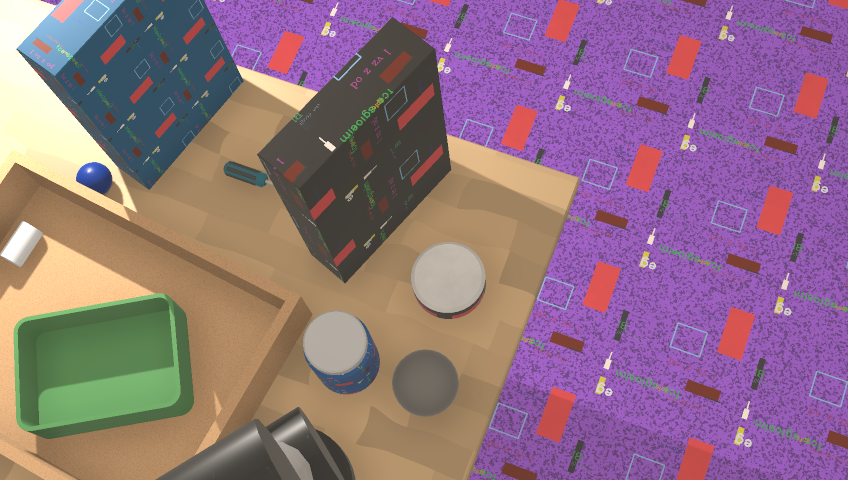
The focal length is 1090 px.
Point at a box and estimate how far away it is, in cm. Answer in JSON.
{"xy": [363, 150], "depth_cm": 106.4}
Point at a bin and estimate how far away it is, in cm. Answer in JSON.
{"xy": [102, 366], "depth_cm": 126.4}
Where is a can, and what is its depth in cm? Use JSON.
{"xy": [448, 280], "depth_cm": 123.6}
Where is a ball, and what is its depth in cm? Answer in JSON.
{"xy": [95, 177], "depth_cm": 130.7}
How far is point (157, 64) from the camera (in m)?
1.198
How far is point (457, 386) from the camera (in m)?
1.186
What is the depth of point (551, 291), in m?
2.083
